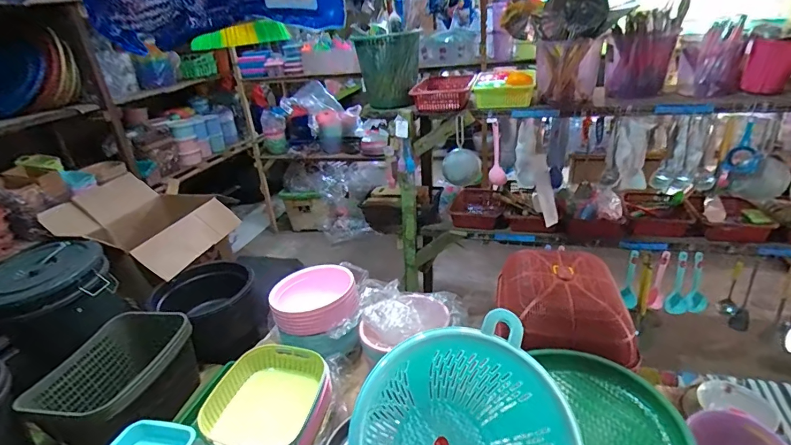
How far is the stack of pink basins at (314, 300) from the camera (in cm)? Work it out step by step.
Edge pixels: (268, 300), (359, 300)
True size ≈ 31.9 cm
Size in the image = 359 − 268 = 91 px
Focal length ≈ 420 px
Depth = focal length × true size / size in the image = 420 × 31.9 / 91 = 147.2 cm
